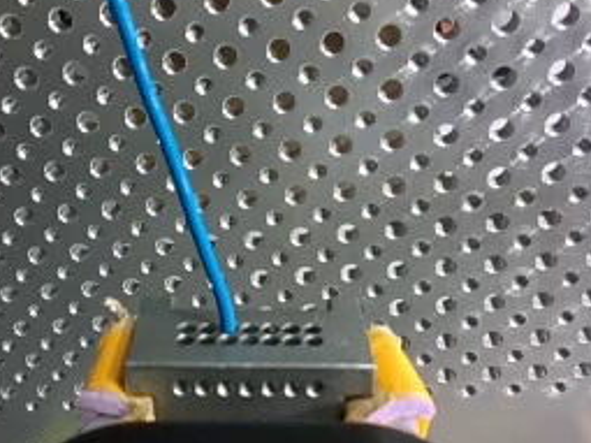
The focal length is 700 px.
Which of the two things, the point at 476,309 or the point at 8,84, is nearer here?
the point at 8,84

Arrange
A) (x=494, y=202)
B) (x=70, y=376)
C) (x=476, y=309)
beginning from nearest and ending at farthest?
(x=494, y=202)
(x=476, y=309)
(x=70, y=376)

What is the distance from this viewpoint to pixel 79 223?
30.1 cm

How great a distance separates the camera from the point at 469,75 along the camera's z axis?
265 mm

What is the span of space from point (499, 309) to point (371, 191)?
82 millimetres

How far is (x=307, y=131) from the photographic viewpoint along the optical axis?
0.278m

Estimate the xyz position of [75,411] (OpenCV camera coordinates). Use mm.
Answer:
(-115, 99, 354)

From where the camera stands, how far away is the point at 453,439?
35.3cm

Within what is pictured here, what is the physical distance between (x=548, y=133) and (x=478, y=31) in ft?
0.161

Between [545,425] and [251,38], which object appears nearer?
[251,38]

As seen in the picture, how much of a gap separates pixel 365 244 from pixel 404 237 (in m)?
0.017

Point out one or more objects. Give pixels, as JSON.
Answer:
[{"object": "dark grey connector", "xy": [251, 349]}, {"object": "blue cable", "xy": [165, 131]}]

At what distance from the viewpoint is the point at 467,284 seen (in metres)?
0.312

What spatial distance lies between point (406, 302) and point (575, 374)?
8.7 centimetres

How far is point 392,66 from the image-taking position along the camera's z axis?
0.264 metres

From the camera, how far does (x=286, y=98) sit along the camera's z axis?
27.7 cm

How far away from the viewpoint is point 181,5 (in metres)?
0.256

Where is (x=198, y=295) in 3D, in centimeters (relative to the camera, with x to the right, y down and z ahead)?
(-4.5, 3.4, 31.8)
